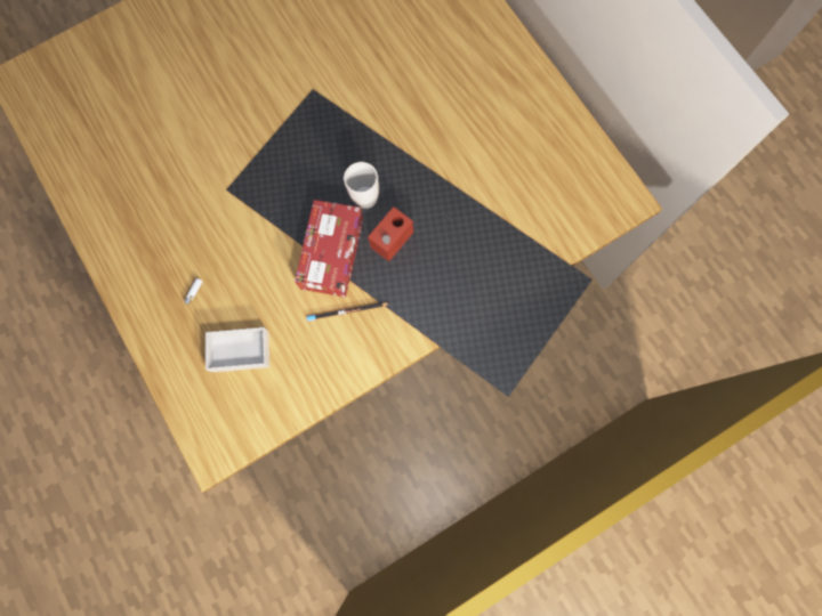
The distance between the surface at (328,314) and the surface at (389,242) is 15.6 cm.
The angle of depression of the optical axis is 77 degrees.
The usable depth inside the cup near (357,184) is 7.9 cm.
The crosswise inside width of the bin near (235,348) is 5.6 cm.
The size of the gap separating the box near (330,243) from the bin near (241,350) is 8.6 cm.
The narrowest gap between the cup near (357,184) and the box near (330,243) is 1.2 cm.
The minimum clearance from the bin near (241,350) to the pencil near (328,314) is 6.7 cm.
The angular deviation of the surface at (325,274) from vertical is 90 degrees.
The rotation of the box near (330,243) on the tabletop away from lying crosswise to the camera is 79 degrees.
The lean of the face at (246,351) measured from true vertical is 90 degrees.
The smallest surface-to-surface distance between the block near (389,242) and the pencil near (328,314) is 7.2 cm.
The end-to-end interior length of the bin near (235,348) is 9.1 cm.
